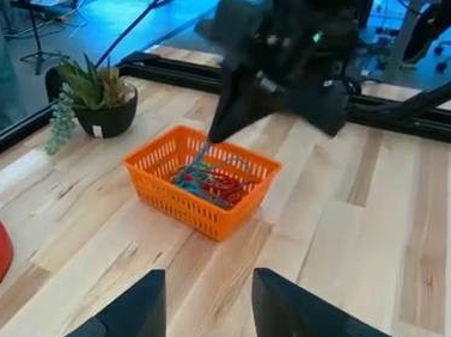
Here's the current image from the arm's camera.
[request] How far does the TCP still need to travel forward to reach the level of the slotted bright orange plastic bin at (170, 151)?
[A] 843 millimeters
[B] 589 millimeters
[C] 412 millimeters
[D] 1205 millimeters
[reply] C
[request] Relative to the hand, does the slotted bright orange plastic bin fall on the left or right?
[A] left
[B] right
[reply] A
